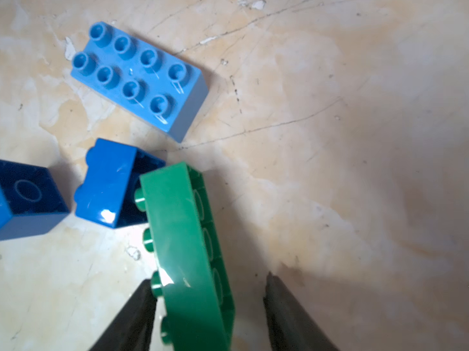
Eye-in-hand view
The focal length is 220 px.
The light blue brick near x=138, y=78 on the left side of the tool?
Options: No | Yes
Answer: Yes
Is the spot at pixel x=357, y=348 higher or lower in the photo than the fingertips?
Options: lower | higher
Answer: lower
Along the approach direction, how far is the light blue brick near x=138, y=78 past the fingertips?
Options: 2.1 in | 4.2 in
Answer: 2.1 in
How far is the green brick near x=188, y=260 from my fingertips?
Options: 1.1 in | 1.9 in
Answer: 1.1 in
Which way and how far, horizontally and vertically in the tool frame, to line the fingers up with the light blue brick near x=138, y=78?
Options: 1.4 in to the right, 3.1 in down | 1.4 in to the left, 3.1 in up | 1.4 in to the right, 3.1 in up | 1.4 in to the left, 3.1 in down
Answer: 1.4 in to the left, 3.1 in up
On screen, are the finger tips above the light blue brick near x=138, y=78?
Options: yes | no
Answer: no
